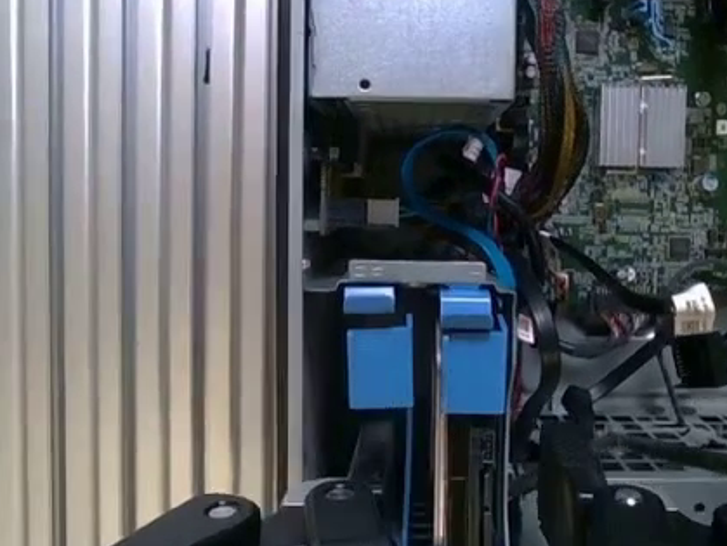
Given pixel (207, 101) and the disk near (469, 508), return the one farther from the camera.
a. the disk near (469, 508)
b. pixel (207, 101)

b.

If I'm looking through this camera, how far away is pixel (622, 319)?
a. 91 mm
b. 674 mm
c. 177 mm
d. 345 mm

d.

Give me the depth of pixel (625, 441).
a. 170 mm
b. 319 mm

b.

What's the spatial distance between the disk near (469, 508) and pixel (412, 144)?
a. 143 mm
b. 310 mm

a.

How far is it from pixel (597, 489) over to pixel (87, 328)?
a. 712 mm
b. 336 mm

b.

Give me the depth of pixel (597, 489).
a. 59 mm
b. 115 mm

b.

